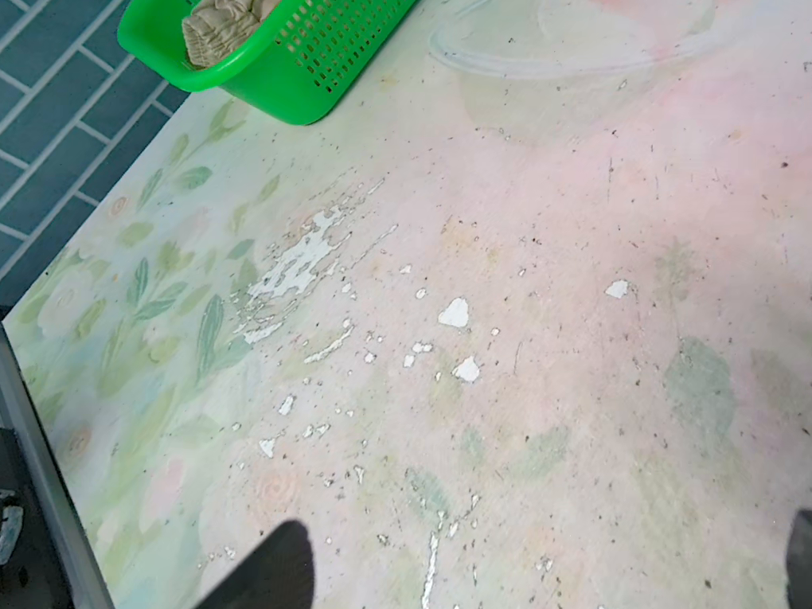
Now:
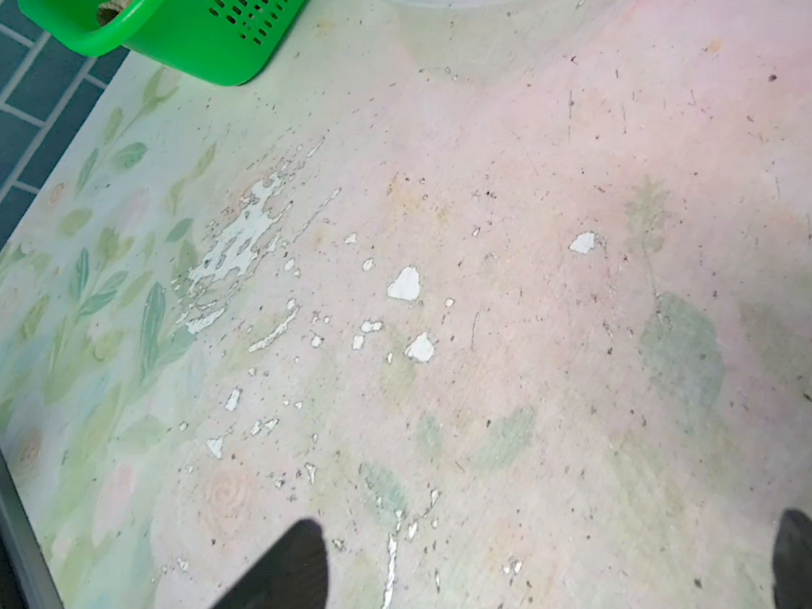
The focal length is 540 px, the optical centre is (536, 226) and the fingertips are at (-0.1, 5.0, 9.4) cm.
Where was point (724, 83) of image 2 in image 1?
[744, 165]
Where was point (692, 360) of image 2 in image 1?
[709, 395]
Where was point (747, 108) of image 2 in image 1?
[762, 188]
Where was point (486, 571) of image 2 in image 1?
[520, 567]
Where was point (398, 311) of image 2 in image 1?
[447, 336]
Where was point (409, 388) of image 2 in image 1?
[455, 404]
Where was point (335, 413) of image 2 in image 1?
[384, 422]
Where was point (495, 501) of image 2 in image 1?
[530, 506]
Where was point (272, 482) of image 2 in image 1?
[322, 481]
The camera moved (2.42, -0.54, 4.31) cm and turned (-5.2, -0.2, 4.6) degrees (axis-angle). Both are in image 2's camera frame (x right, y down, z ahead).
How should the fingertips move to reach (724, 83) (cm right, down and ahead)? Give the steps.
Match in image 1: (744, 165)
Lens distortion: small
With the camera's turn undone = (744, 165) rotated by (5.2, 0.2, -4.6) degrees = (742, 98)
Parallax in x = 742 - 724 = 18 px
Pixels from centre = 742 - 536 = 206 px
Depth = (focal length × move right - pixels from centre × move ahead) / parallax = (540 × 2.42 - 206 × 4.31) / 18 = (1306.8 - 887.86) / 18 = 418.94 / 18 = 23.3 cm
Right of the camera ≈ 8.2 cm
Down from the camera ≈ -5.8 cm
Offset = (right, down, depth) - fingertips = (8.2, -5.8, 23.3) - (-0.1, 5.0, 9.4) = (8.3, -10.8, 13.9) cm
Would closing now pinch that exact spot? no
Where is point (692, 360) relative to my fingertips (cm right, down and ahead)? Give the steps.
Match in image 1: (709, 395)
Lens distortion: small, but non-square pixels can throw off triangulation
Depth ≈ 20.7 cm
Right of the camera ≈ 6.0 cm
Down from the camera ≈ 4.8 cm
Offset = (right, down, depth) - fingertips = (6.0, 4.8, 20.7) - (-0.1, 5.0, 9.4) = (6.1, -0.2, 11.3) cm
Would closing now pinch that exact spot? no
